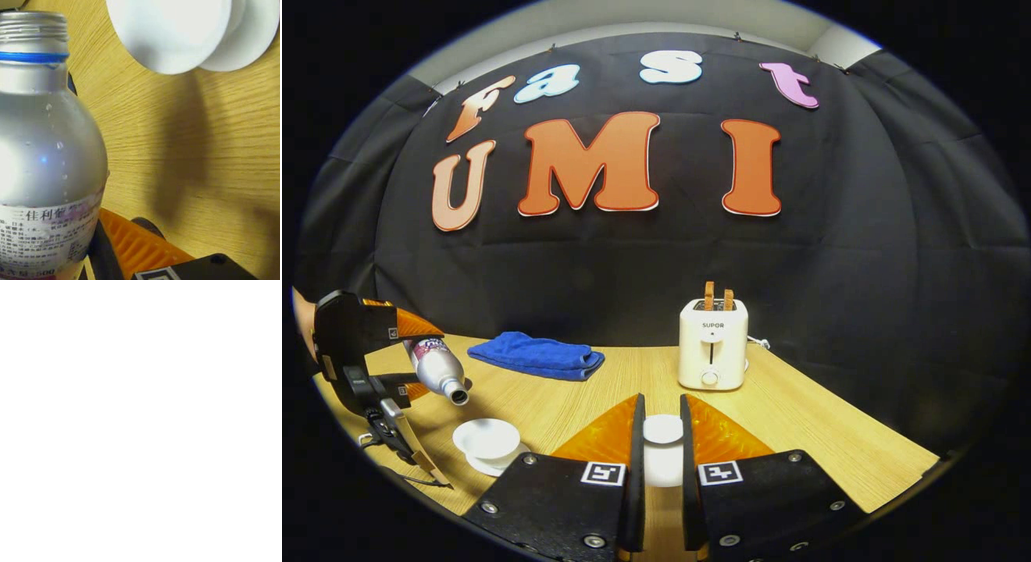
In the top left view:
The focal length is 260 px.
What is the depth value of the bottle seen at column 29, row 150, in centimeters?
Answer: Close to 7.2 centimeters.
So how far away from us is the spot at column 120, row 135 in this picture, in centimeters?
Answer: I'd estimate 25.7 centimeters.
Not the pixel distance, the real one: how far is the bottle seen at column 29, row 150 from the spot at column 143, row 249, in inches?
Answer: My estimate is 2.8 inches.
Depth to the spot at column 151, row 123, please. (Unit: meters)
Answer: It's 0.211 meters away.
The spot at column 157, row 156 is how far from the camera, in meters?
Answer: 0.216 meters from the camera.
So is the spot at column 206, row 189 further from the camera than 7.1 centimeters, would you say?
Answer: Yes.
